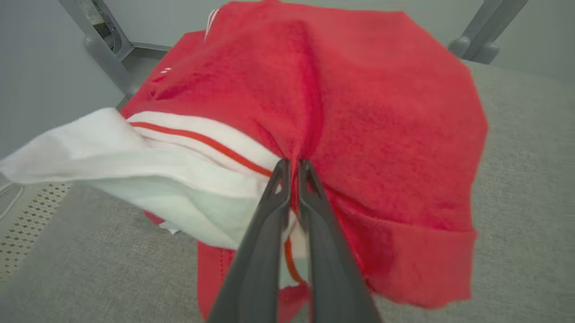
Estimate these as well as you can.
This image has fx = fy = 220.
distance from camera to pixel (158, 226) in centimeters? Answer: 15.8 cm.
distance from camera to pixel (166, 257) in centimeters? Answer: 14.9 cm.
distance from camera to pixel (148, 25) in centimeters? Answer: 63.4 cm.
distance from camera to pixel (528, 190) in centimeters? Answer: 16.4 cm.
